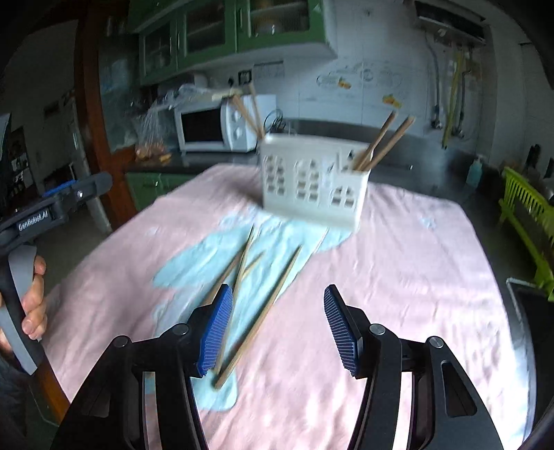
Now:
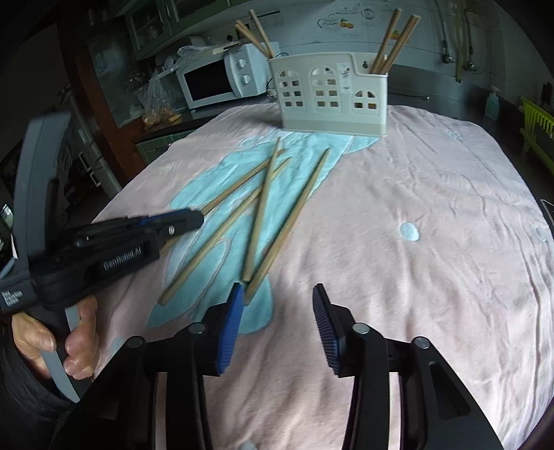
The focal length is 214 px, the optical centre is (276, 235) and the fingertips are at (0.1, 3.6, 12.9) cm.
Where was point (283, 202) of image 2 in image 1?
[252, 305]
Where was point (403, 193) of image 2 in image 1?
[358, 304]
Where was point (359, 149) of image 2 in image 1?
[329, 247]
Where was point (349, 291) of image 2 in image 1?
[295, 392]
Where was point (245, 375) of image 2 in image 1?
[215, 438]
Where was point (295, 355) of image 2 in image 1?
[251, 429]
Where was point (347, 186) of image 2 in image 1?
[310, 292]
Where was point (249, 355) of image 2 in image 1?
[219, 425]
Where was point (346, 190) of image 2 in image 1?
[308, 296]
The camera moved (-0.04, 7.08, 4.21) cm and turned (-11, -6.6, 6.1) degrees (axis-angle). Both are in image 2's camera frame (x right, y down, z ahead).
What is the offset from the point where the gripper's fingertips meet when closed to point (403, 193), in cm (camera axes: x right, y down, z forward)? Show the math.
Same point in image 1: (358, 304)
Lens distortion: too large to triangulate
Estimated depth ≈ 19.7 cm
Right of the camera ≈ 13.7 cm
Down from the camera ≈ -4.5 cm
From the fingertips = (right, down, depth) - fingertips = (13.7, -4.5, 19.7) - (0.1, 3.6, 12.9) = (13.6, -8.1, 6.8) cm
Is that point where the fingertips would close? no
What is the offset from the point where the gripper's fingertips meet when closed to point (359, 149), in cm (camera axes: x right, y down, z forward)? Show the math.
Same point in image 1: (329, 247)
Lens distortion: too large to triangulate
Estimated depth ≈ 27.4 cm
Right of the camera ≈ 12.0 cm
Down from the camera ≈ -12.5 cm
From the fingertips = (right, down, depth) - fingertips = (12.0, -12.5, 27.4) - (0.1, 3.6, 12.9) = (11.9, -16.1, 14.5) cm
Is that point where the fingertips would close? no
